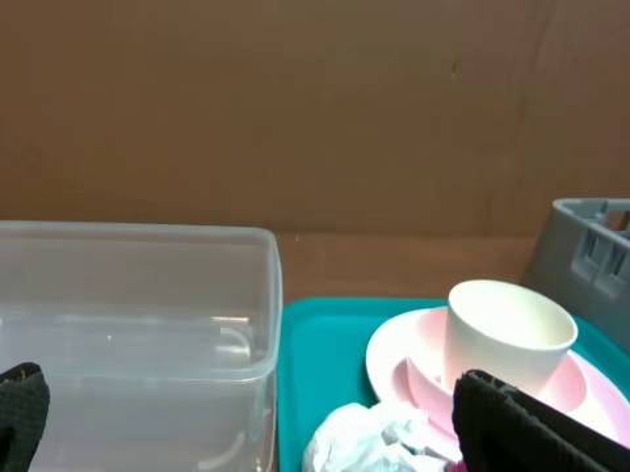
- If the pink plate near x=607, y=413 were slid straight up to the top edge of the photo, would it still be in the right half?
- yes
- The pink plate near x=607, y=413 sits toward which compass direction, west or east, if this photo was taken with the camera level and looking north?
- east
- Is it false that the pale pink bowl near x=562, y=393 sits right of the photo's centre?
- no
